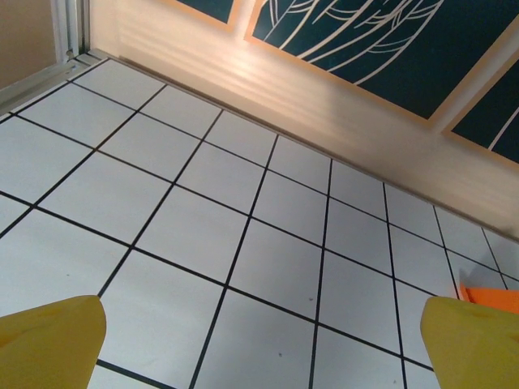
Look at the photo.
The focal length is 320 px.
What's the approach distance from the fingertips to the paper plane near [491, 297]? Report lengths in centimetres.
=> 23.6 centimetres.
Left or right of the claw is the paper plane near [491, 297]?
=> Right.
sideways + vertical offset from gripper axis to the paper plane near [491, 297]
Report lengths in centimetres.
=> Right 29.2 centimetres, then down 22.1 centimetres.
